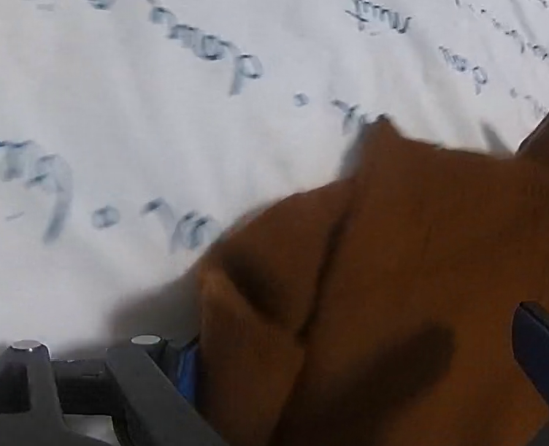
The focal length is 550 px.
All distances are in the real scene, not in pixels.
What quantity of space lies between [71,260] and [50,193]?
18mm

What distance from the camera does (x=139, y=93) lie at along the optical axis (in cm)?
15.9

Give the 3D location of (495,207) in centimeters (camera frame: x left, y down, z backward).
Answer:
(-7.8, -0.5, -18.2)

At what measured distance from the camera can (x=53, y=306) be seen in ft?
0.415

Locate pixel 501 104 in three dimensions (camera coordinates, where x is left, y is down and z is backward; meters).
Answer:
(-0.117, -0.061, -0.261)

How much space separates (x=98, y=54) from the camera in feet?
0.510

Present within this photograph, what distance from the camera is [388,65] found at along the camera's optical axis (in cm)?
22.5

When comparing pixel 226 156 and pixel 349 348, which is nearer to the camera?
pixel 349 348

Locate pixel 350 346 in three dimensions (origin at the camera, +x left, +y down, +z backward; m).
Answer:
(-0.019, 0.032, -0.138)

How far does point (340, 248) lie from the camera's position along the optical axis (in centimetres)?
15.7

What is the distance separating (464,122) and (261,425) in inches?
6.95

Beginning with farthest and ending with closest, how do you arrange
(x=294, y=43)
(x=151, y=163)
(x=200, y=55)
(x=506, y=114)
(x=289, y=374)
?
(x=506, y=114) → (x=294, y=43) → (x=200, y=55) → (x=151, y=163) → (x=289, y=374)

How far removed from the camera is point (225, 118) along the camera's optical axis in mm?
173

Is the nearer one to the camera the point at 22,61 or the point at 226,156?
the point at 22,61

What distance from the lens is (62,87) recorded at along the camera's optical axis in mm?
146

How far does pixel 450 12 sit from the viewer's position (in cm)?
27.3

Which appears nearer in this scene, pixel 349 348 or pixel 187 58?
pixel 349 348

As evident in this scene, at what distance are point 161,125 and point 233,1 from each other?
0.066m

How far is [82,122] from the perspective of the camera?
0.147m

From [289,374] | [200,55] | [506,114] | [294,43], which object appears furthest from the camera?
[506,114]

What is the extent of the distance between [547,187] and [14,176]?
7.42 inches

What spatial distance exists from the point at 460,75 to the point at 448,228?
0.115 m

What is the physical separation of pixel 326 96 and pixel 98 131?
9.0 centimetres
